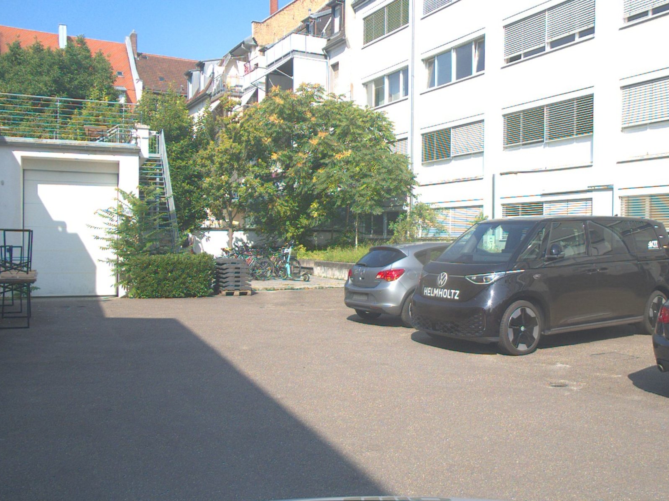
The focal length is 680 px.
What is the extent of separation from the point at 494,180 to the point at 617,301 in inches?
582

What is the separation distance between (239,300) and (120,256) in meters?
3.89

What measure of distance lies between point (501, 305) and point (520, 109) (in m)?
16.0

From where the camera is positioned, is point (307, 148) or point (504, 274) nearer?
point (504, 274)

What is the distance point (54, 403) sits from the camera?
6277 millimetres

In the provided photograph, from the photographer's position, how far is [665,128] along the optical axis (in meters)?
18.4

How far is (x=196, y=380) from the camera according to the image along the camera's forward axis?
7282mm

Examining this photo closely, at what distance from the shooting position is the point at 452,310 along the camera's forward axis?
374 inches

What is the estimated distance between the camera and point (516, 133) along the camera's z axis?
23.8 metres

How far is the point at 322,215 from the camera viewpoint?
2740 cm

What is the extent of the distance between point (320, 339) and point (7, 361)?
4331 mm

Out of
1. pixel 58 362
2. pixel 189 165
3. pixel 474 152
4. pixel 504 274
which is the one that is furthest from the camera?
pixel 189 165

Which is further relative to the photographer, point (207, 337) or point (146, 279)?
point (146, 279)

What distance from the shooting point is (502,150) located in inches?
956

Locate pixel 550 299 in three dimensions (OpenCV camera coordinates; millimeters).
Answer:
(3049, 667, 9413)

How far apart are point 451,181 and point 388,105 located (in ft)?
20.6

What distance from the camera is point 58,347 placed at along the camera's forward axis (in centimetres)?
936

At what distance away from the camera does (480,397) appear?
6636mm

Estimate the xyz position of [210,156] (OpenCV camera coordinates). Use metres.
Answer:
(-4.73, -3.42, 25.97)

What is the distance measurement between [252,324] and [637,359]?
21.4 ft

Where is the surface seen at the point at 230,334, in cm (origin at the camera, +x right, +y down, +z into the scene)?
(-165, 128, 1082)

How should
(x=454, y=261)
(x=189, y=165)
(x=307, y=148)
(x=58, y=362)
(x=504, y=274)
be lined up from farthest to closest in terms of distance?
(x=189, y=165)
(x=307, y=148)
(x=454, y=261)
(x=504, y=274)
(x=58, y=362)

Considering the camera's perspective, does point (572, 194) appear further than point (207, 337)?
Yes
